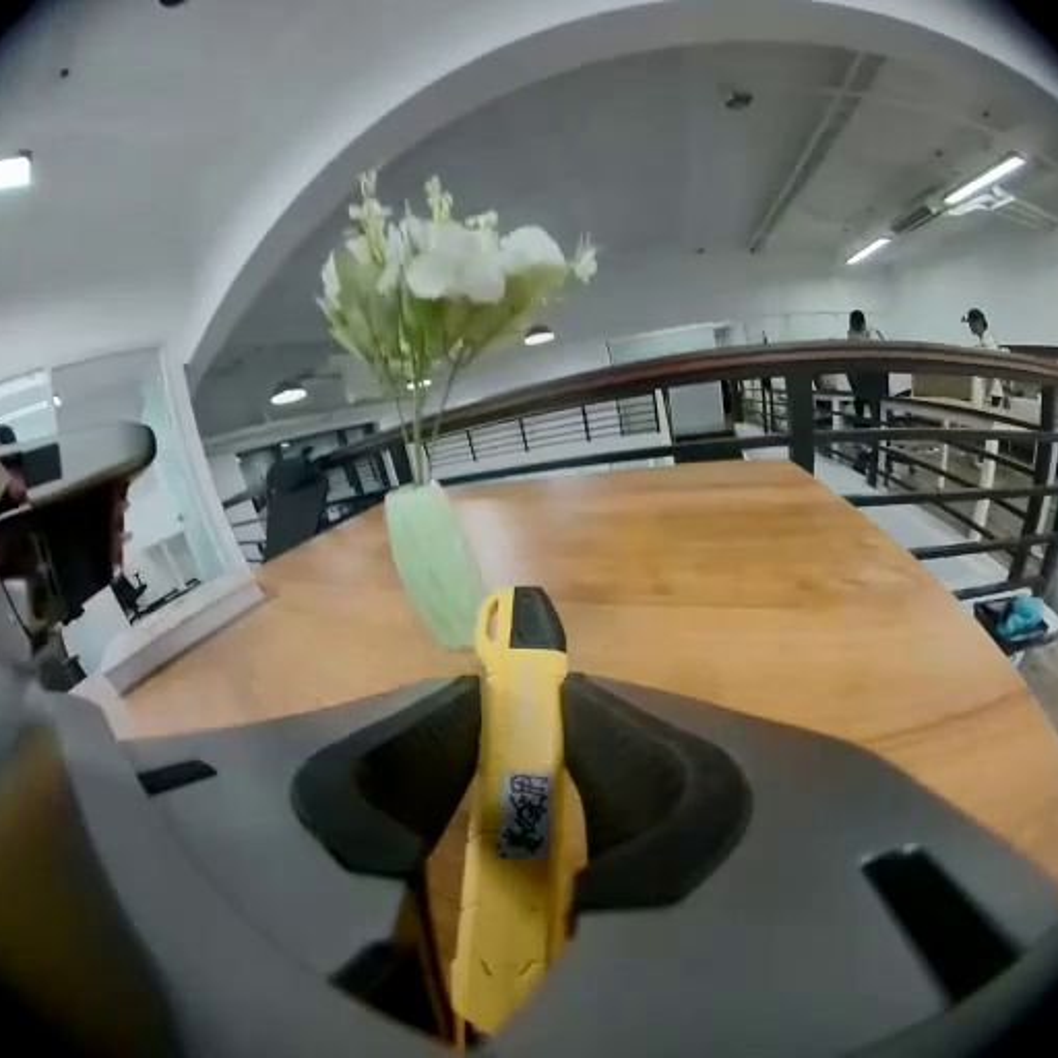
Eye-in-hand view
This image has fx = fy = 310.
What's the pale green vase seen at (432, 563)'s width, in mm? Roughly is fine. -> 56 mm
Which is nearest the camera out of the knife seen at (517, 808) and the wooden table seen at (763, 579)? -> the knife
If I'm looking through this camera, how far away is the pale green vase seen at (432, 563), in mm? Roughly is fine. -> 213 mm
